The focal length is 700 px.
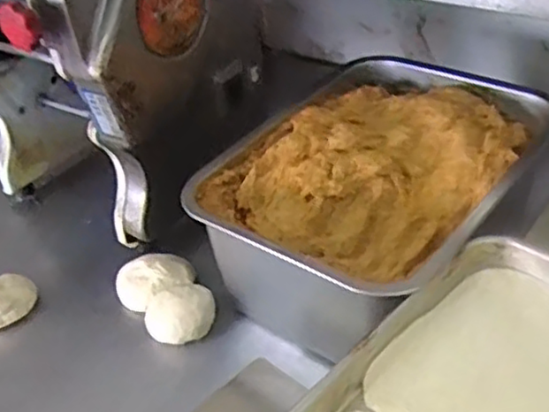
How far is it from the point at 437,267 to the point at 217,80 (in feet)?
1.21

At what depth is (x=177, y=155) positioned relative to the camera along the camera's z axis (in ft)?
2.64

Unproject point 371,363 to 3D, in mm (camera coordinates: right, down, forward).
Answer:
(72, 116, 519)

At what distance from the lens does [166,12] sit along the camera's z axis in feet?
2.33

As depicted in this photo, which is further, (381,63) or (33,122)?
(33,122)

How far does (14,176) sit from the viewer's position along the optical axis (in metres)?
0.96

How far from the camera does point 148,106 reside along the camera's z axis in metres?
0.74

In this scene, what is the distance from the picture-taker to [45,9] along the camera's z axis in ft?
2.20

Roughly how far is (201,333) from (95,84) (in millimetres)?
273

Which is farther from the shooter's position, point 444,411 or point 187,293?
point 187,293

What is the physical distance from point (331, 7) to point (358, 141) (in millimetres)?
491

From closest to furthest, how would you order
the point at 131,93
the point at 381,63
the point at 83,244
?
1. the point at 131,93
2. the point at 381,63
3. the point at 83,244

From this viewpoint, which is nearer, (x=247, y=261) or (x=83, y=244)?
(x=247, y=261)

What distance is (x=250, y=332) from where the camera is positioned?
2.458ft

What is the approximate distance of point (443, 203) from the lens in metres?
0.70

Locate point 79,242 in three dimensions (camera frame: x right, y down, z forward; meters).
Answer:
(-0.260, 0.049, 0.937)

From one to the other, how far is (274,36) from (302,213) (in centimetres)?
63.6

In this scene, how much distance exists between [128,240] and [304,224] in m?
0.26

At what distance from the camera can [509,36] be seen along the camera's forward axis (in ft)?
3.25

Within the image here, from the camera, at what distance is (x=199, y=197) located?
68.7 cm

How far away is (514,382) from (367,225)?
23.6 centimetres

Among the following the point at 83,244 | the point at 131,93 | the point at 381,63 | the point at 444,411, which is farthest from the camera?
the point at 83,244

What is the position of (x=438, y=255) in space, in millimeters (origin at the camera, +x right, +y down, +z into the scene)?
(136, 41, 584)
